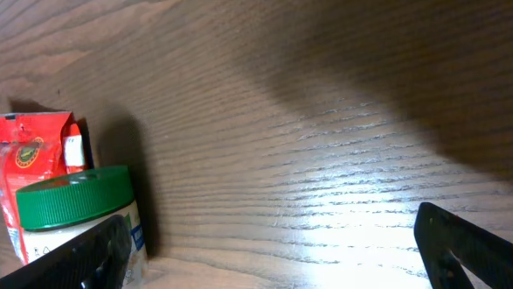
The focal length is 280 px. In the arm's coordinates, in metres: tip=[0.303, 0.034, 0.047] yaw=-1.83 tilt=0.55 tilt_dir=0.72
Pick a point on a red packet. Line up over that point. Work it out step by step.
Red packet: pixel (27, 149)
Going straight down, the gripper lands at: (317, 183)
Offset right in the picture ≈ -0.243 m
Offset up in the picture ≈ -0.002 m
Picture right, in the arm's axes = (cos(yaw), sin(yaw)) = (cos(-1.83), sin(-1.83)) = (-0.256, -0.967)
Picture up, in the arm's axes = (-sin(yaw), cos(yaw)) = (0.967, -0.256)
Move = offset right × picture right + offset up × picture up = -0.243 × (-0.256, -0.967) + (-0.002) × (0.967, -0.256) = (0.060, 0.235) m
Goal = tip + move = (0.303, 0.034) + (0.060, 0.235) = (0.363, 0.269) m
Distance to move = √(0.060² + 0.235²) = 0.243 m
Already lined up (within 0.02 m)? 0.243 ≥ 0.02, so no
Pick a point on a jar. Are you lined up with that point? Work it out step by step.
Jar: pixel (75, 206)
Going straight down, the gripper lands at: (317, 183)
Offset right in the picture ≈ -0.134 m
Offset up in the picture ≈ -0.022 m
Picture right, in the arm's axes = (cos(yaw), sin(yaw)) = (cos(-1.83), sin(-1.83)) = (-0.256, -0.967)
Picture up, in the arm's axes = (-sin(yaw), cos(yaw)) = (0.967, -0.256)
Move = offset right × picture right + offset up × picture up = -0.134 × (-0.256, -0.967) + (-0.022) × (0.967, -0.256) = (0.013, 0.135) m
Goal = tip + move = (0.303, 0.034) + (0.013, 0.135) = (0.316, 0.169) m
Distance to move = √(0.013² + 0.135²) = 0.136 m
Lined up (within 0.02 m)? 0.136 ≥ 0.02, so no
